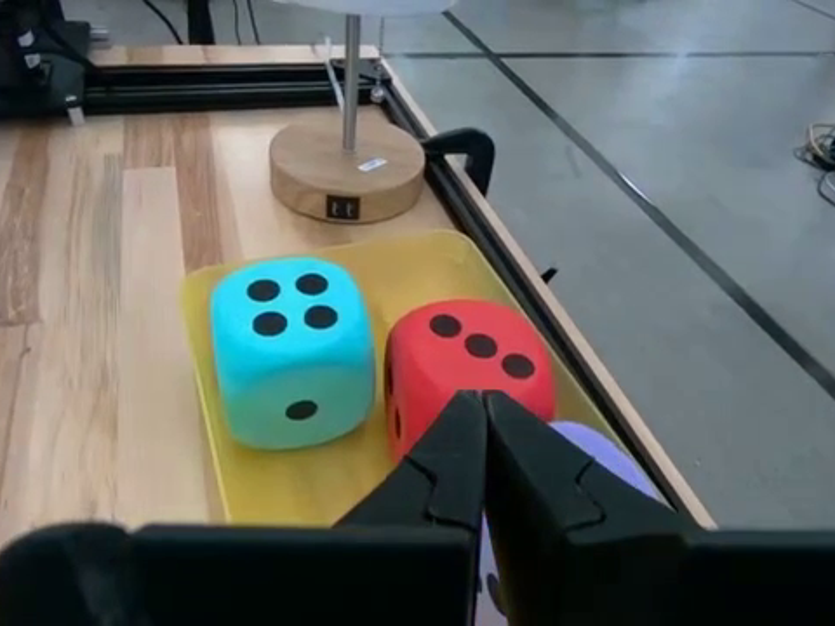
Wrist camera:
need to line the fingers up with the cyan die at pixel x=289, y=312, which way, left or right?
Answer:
left
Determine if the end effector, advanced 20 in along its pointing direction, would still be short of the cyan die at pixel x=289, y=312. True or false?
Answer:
false
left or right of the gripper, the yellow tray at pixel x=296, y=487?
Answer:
left
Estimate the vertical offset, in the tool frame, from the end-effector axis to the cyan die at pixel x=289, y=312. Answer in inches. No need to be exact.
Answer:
down 2 in
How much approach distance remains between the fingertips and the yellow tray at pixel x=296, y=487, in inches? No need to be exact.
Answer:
6 in
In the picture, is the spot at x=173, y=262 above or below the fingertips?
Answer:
above
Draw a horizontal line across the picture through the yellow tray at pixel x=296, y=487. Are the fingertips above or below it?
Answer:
above
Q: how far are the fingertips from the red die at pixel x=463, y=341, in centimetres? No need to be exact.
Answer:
18 cm
